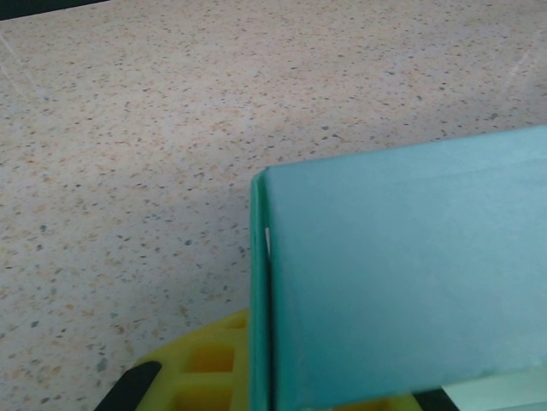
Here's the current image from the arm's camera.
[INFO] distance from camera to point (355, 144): 8 inches
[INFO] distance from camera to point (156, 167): 8 inches
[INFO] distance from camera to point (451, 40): 10 inches
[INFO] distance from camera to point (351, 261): 3 inches
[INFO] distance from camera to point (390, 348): 2 inches
